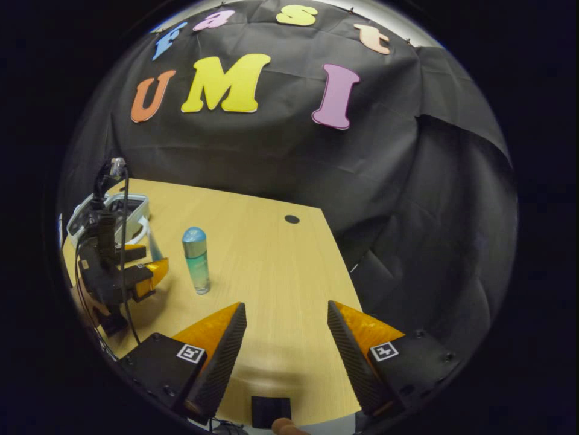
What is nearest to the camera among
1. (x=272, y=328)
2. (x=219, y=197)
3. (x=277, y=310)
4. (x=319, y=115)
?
(x=272, y=328)

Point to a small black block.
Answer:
(270, 411)

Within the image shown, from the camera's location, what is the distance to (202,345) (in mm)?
73

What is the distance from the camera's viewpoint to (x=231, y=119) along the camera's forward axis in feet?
2.00

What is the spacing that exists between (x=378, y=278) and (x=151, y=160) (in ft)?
4.64

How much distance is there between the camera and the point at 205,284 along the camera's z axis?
0.990ft

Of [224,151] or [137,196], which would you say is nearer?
[137,196]

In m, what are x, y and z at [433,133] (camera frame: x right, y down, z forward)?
(0.677, -0.453, 0.604)

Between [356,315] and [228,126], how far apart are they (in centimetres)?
75.4

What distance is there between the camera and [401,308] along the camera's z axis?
2.535 ft

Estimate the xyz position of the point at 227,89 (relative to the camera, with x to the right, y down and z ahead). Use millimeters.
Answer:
(-240, -563, 540)

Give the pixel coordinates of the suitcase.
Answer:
(134, 211)

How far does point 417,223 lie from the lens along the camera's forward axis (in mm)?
749

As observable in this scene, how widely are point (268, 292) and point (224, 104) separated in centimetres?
73.3

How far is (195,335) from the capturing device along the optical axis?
0.08m

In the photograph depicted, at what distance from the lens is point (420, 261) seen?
2.373ft

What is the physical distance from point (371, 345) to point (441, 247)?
2.746 ft

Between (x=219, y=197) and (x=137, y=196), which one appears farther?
(x=219, y=197)

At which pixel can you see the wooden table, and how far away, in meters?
(262, 259), 0.454 meters

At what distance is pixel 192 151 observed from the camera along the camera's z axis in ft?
2.23
